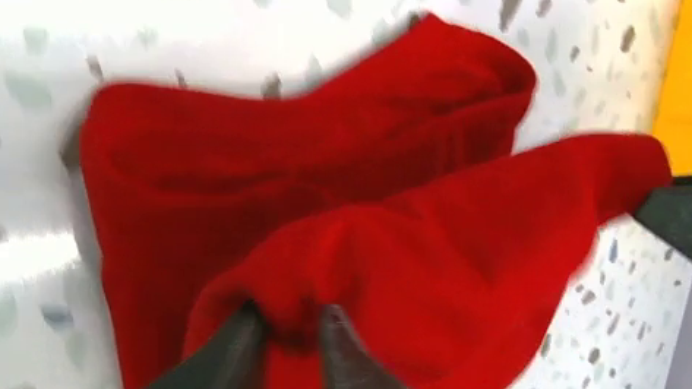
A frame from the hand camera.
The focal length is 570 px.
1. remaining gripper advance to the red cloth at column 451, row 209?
0.048 m
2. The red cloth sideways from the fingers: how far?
0.052 m to the right
